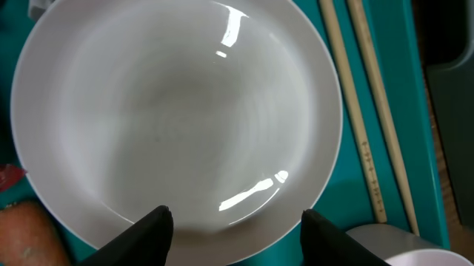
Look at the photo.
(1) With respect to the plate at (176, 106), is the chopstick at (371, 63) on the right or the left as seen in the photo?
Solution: Right
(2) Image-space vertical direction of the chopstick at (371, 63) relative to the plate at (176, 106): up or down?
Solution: Up
